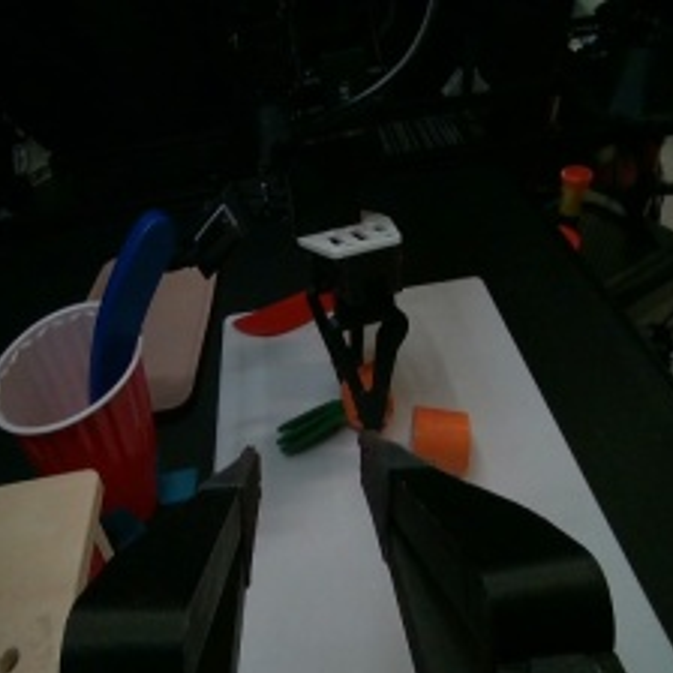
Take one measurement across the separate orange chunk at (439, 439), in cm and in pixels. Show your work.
Actual size ~ 4.4 cm
Edges: (411, 435), (474, 446)
Size in the image = sqrt((474 - 411)**2 + (446 - 435)**2) = 64 px
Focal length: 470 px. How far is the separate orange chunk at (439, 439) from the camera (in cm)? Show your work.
Depth = focal length * actual size / size in the image = 470 * 4.4 / 64 = 32.3 cm
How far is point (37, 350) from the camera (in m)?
0.318
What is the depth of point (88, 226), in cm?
64.4
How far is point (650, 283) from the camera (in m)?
0.863
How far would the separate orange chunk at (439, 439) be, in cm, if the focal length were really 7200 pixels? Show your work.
Depth = focal length * actual size / size in the image = 7200 * 4.4 / 64 = 495.0 cm
